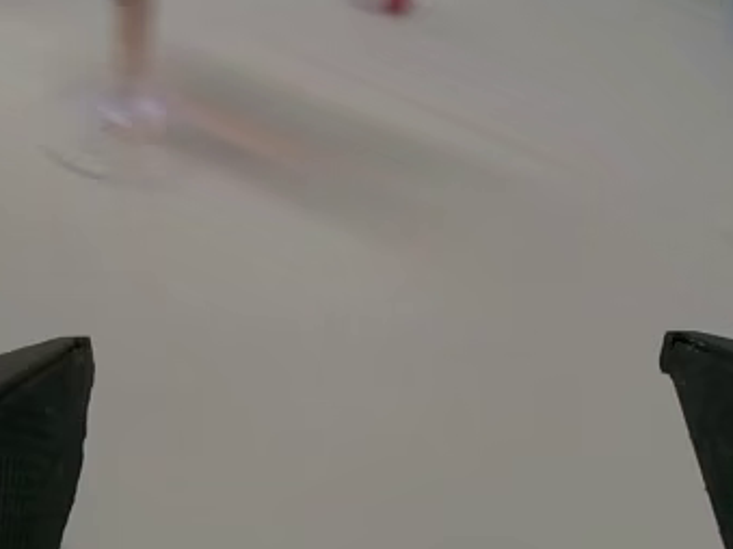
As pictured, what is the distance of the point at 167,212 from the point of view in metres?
0.29

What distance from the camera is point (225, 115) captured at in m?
0.34

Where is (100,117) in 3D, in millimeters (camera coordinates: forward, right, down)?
(322, -103, -61)

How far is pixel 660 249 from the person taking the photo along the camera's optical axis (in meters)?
0.35

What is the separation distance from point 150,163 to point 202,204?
0.03m

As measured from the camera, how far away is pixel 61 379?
8.7 cm

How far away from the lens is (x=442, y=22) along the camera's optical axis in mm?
465

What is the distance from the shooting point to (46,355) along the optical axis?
0.09m

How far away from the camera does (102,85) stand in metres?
0.34

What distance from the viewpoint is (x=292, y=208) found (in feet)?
1.01

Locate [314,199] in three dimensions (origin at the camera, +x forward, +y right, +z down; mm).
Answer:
(315, -20, -28)

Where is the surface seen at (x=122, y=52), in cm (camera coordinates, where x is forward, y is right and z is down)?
(31.7, -9.3, -8.4)

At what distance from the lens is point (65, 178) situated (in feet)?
0.95
